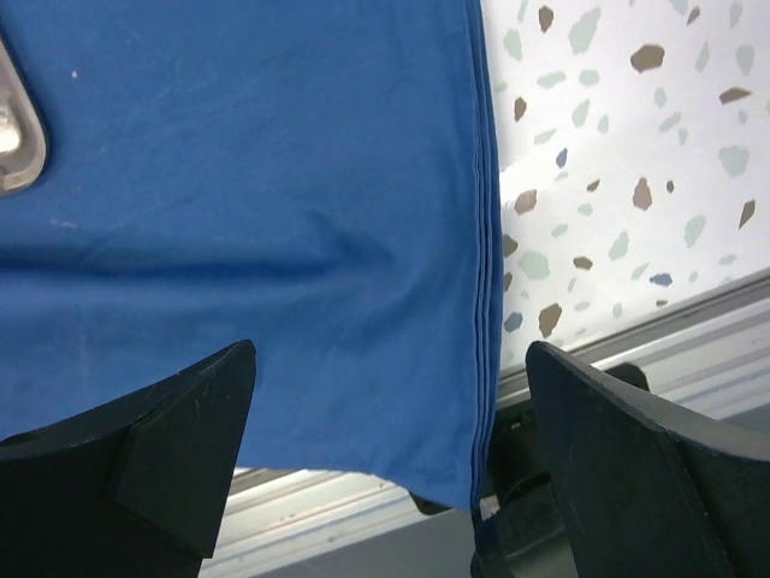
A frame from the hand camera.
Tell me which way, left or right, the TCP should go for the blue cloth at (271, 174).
Left.
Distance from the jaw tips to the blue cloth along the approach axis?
15.9 cm.
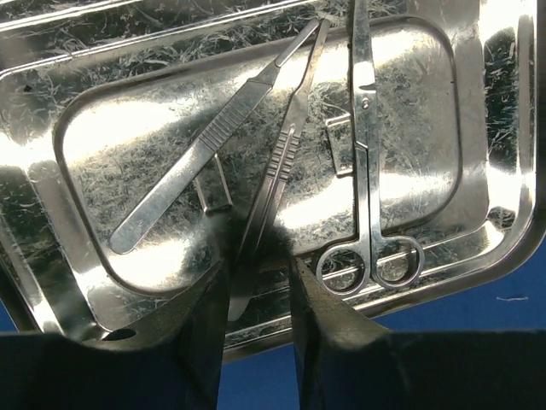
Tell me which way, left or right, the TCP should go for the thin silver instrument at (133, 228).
Left.
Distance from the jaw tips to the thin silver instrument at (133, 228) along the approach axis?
0.7 cm.
